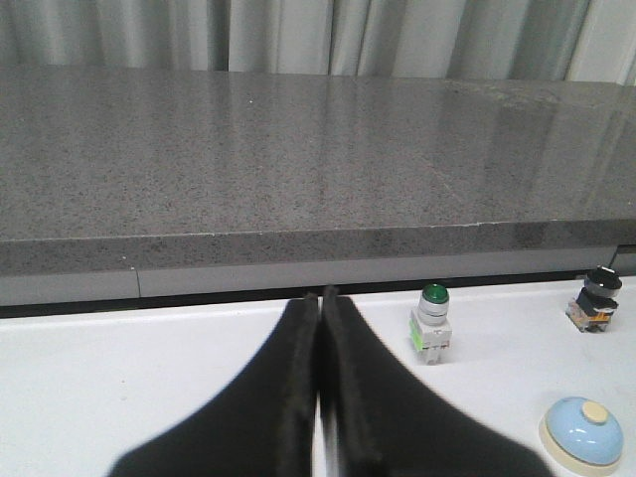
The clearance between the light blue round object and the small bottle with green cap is 10 cm.
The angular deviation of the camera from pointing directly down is 57 deg.
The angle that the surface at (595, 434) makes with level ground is 33 deg.
